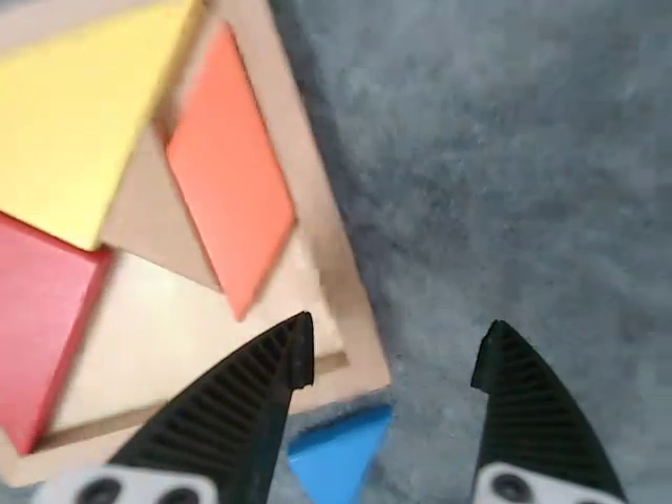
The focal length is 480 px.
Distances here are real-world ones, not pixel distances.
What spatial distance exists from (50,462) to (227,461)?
102 mm

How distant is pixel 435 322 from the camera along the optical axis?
14.0 cm

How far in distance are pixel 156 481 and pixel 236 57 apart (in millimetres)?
93

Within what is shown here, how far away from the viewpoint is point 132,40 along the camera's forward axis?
0.116 meters

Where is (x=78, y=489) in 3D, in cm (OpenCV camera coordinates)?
(-3.7, 3.6, 7.0)

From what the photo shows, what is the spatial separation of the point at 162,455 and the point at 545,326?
0.360 feet

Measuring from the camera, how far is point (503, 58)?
0.388ft

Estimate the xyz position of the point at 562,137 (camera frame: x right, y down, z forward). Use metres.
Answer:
(0.060, -0.028, 0.124)

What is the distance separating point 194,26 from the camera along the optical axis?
0.384 ft

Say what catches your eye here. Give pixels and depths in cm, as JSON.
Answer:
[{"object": "square wooden tray", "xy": [189, 336], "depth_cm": 14.2}, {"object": "light blue triangle", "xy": [336, 454], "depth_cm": 14.6}]

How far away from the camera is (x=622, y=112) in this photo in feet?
0.400

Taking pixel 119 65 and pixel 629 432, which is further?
pixel 629 432

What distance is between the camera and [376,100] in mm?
121

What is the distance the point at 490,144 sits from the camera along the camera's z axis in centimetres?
12.4

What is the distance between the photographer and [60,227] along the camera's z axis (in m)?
0.128

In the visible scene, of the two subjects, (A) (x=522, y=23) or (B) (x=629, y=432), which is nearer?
(A) (x=522, y=23)

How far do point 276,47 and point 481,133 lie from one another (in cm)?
5.6
